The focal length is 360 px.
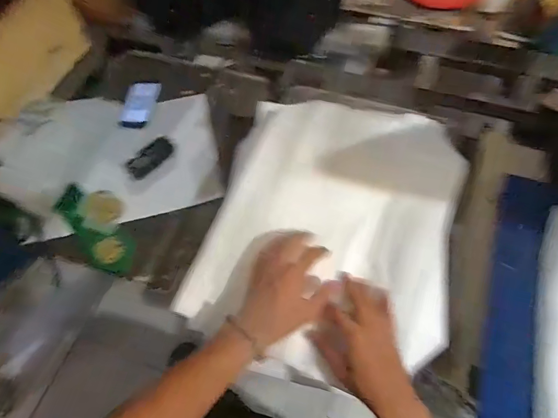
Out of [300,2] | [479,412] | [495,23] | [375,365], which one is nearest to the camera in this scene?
[375,365]

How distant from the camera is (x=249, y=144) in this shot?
2.067 ft

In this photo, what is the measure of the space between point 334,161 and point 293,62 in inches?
15.97

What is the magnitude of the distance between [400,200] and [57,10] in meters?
0.89

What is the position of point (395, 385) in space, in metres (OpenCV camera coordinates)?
(0.129, 0.195, 0.402)

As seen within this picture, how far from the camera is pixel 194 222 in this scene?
0.74 metres

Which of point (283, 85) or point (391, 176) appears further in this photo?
point (283, 85)

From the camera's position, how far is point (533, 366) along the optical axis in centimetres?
47.9

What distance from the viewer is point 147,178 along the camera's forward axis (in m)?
0.76

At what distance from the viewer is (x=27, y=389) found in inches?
50.18

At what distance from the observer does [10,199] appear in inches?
26.93

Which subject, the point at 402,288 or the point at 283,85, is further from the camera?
the point at 283,85

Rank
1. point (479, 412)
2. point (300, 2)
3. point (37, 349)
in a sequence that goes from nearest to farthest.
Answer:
1. point (479, 412)
2. point (300, 2)
3. point (37, 349)

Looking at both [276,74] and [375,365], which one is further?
[276,74]

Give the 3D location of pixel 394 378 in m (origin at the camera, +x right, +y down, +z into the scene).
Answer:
(0.128, 0.189, 0.406)

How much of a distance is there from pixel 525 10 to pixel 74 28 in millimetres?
1150

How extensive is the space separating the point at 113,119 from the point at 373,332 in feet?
2.24

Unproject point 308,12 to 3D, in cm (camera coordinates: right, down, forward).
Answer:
(6.8, -45.1, 83.7)

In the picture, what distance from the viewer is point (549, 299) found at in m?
0.51

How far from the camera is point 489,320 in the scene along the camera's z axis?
0.56m

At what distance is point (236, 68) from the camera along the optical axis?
893mm

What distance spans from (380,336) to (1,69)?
0.96m

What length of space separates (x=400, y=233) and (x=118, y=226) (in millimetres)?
528
